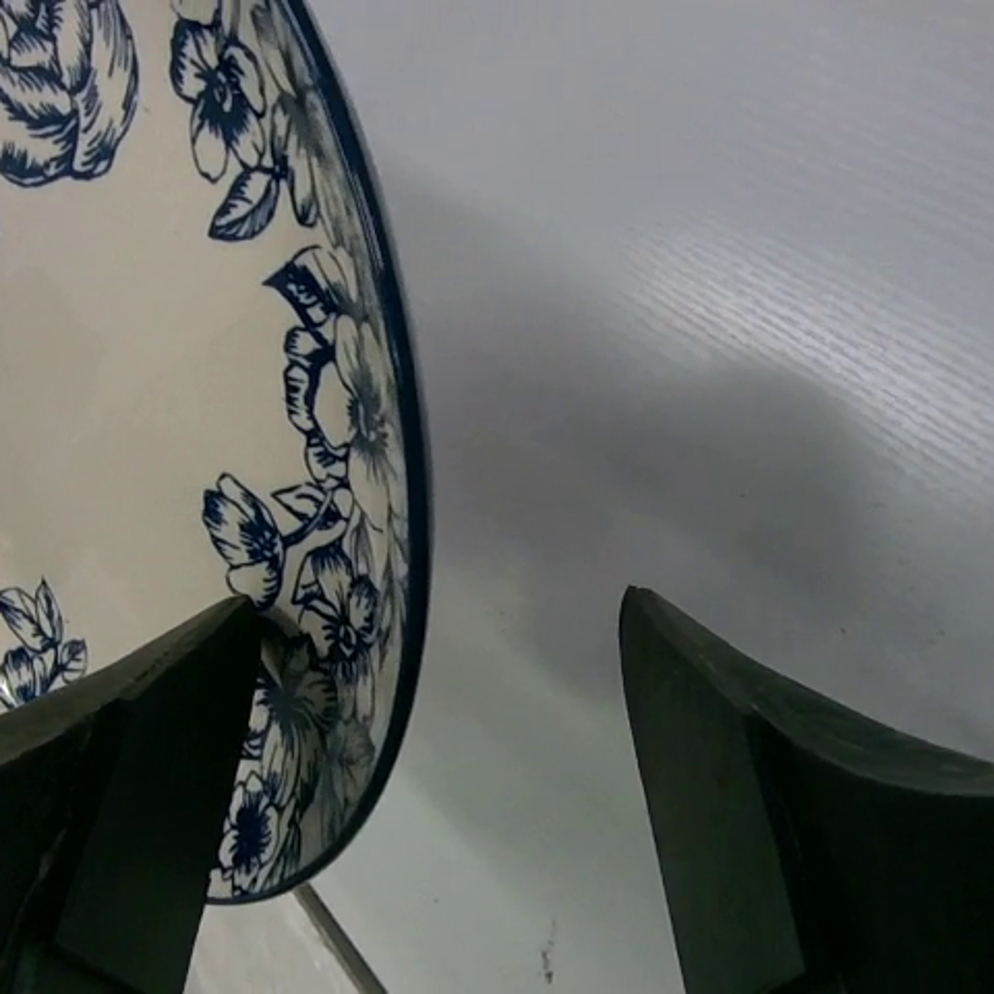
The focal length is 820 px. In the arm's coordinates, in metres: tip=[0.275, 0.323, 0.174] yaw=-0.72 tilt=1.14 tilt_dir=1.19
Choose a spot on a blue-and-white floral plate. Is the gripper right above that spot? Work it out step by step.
Blue-and-white floral plate: pixel (98, 268)
Spot straight below the gripper: (439, 608)
Offset right in the image ≈ -0.041 m
Offset up in the image ≈ 0.061 m
Image right, in the arm's axes = (cos(yaw), sin(yaw)) = (cos(-0.72), sin(-0.72)) = (0.752, -0.659)
Image up, in the arm's axes = (-sin(yaw), cos(yaw)) = (0.659, 0.752)
Move = offset right × image right + offset up × image up = -0.041 × (0.752, -0.659) + 0.061 × (0.659, 0.752) = (0.009, 0.073) m
Goal = tip + move = (0.275, 0.323) + (0.009, 0.073) = (0.284, 0.396) m
Length of the move = √(0.009² + 0.073²) = 0.074 m
Lined up (within 0.02 m)? 0.074 ≥ 0.02, so no
